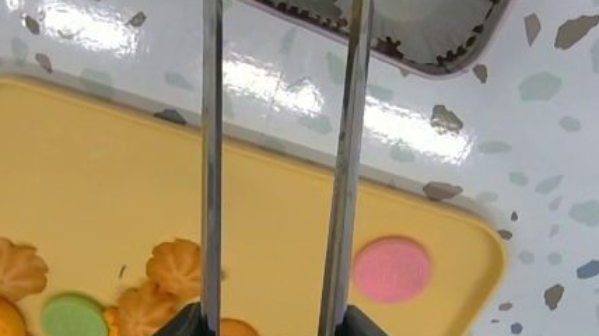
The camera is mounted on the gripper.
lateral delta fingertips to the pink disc 68 mm right.
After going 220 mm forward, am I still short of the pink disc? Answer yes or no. No.
